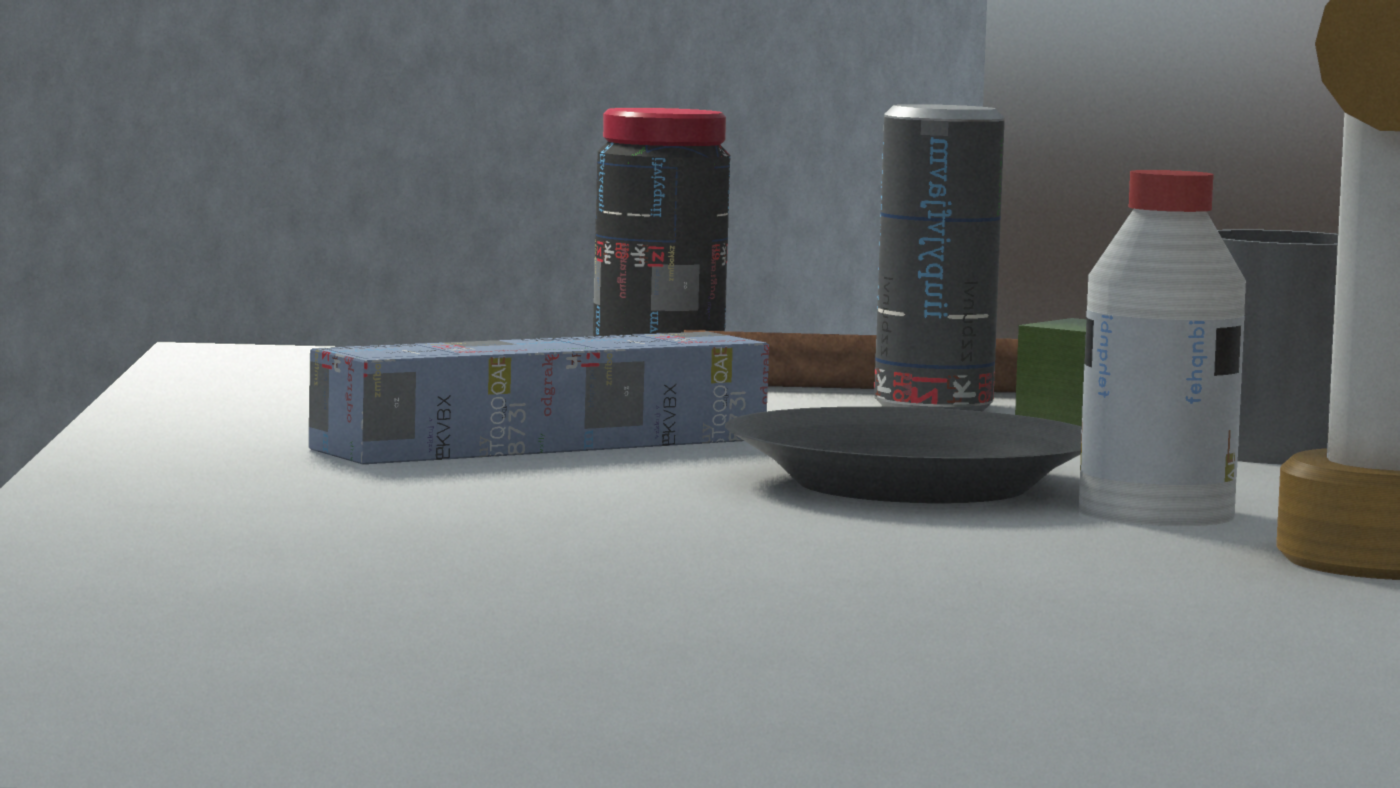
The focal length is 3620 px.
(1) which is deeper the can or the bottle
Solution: The can.
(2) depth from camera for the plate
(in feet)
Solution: 5 ft.
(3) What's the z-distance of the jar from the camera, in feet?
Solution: 6 ft.
